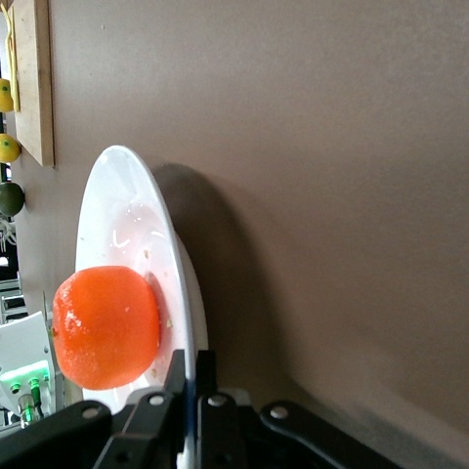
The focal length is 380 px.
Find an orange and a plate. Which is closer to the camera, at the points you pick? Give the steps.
Orange: pixel (106, 326), depth ≈ 20.5 cm
Plate: pixel (127, 210), depth ≈ 25.0 cm
Comparison: 20.5 < 25.0
Closer to the camera: orange
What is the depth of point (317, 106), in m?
0.122
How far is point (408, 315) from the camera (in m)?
0.103
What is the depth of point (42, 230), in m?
0.692
